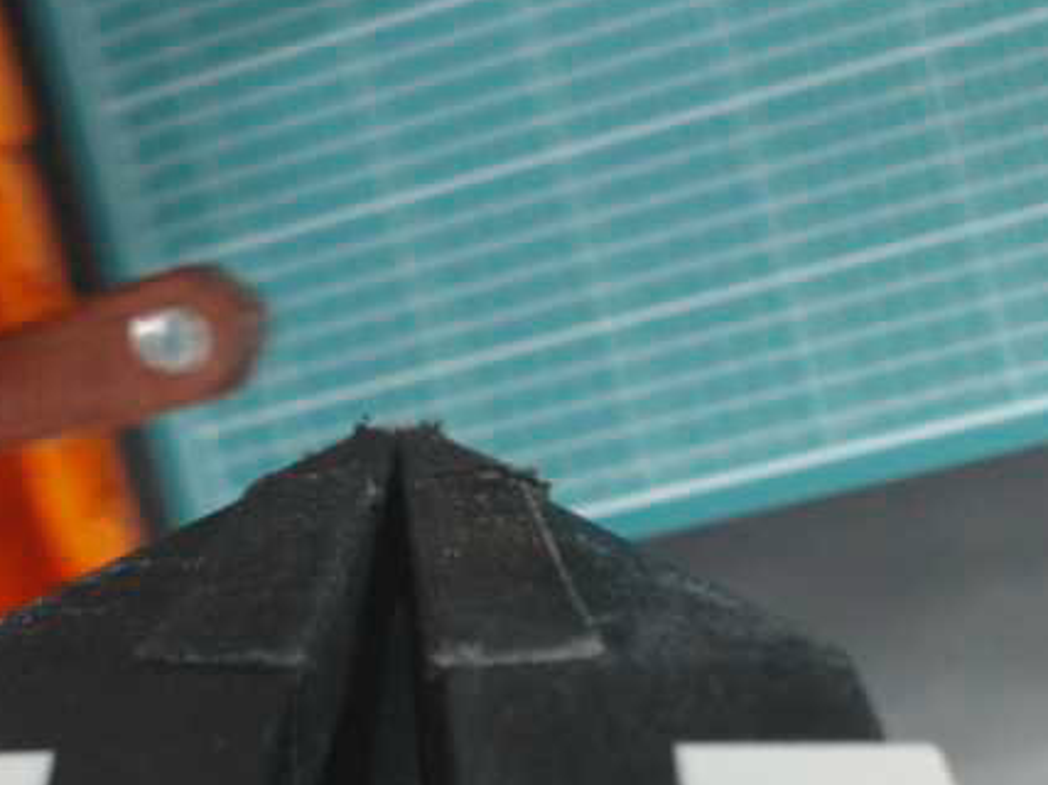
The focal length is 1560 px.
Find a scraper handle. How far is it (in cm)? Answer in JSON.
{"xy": [40, 376], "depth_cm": 28.7}
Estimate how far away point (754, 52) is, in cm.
42.3
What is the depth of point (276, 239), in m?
0.451
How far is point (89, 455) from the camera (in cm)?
31.5
